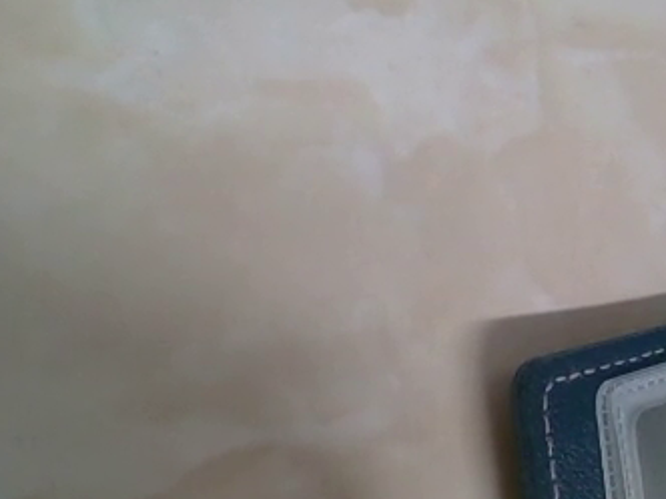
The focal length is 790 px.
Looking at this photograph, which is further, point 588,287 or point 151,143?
point 588,287

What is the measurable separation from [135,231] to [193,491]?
0.093 ft

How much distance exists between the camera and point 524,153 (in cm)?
11.1

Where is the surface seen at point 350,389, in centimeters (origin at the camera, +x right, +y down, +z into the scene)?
(0.2, 1.7, 9.4)

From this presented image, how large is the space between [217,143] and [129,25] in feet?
0.05

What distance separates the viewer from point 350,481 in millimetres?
92

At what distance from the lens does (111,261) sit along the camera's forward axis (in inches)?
3.30

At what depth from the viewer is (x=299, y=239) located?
0.307 feet

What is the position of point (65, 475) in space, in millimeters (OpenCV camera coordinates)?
(-26, 22, 79)

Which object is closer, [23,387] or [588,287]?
[23,387]

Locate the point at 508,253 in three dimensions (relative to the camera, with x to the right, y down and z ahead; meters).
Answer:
(0.024, 0.001, 0.107)

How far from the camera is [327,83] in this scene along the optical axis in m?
0.10

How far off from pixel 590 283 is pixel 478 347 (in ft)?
0.07

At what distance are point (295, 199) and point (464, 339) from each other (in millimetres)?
29

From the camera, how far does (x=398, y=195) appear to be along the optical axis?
101 mm

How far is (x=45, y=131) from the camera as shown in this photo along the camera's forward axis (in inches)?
3.26

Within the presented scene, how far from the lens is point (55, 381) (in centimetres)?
8.0

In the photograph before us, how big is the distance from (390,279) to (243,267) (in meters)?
0.02

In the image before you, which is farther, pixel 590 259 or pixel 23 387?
pixel 590 259

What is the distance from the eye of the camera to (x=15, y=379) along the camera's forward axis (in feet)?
0.26

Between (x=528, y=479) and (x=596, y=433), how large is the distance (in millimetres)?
11
